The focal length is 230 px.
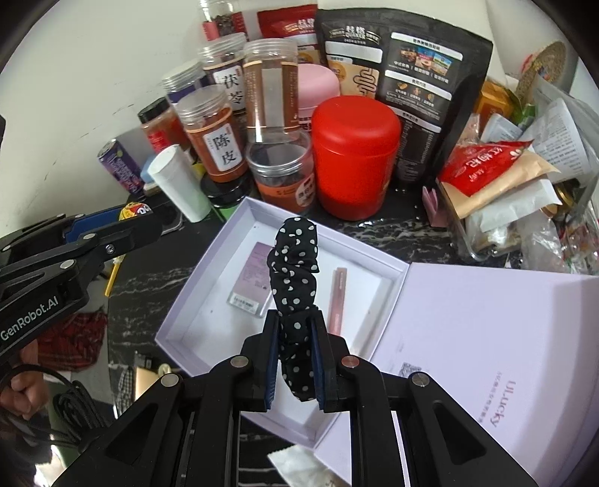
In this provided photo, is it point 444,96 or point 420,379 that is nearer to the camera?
point 420,379

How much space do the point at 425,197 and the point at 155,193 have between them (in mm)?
498

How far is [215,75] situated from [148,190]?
0.30 meters

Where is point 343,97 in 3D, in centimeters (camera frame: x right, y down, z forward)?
(5.6, -18.4, 21.8)

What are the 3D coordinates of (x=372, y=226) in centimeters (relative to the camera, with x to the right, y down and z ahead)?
(11.0, -4.1, 31.4)

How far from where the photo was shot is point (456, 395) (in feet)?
0.38

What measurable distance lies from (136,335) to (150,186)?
28.7 cm

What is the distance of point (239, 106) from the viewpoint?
9.09 inches

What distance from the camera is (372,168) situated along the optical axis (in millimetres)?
222

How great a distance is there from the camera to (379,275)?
0.917 feet

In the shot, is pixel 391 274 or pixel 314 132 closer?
pixel 314 132

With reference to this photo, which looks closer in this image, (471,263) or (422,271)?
(422,271)

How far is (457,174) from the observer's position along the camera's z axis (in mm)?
223

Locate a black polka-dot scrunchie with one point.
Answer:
(295, 262)

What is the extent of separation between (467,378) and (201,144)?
33.2 cm

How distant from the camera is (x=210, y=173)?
26.8cm

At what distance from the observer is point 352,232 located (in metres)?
0.32

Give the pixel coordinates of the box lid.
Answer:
(486, 356)

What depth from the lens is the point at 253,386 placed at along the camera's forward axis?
0.226ft

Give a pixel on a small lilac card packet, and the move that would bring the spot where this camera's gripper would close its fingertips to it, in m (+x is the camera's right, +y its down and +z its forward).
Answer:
[251, 285], offset (-0.056, 0.000, 0.153)
